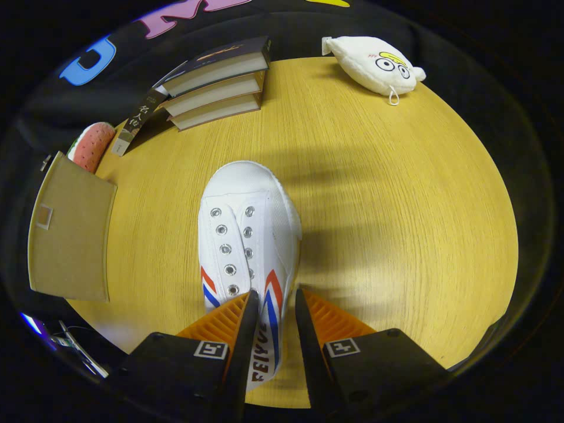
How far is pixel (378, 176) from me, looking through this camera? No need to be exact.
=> about 18cm
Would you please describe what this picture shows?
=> A gripper with orange-lined fingers reaches toward a white shoe with red and blue stripes on a wooden table, with books, a beige box, a watermelon-patterned item and a white pouch with a cartoon face around it.
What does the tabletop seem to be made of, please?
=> Light-coloured wood
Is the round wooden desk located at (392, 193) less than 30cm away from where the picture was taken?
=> yes
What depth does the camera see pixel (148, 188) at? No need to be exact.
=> about 27cm
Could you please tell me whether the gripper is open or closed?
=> Partly open, around the shoe
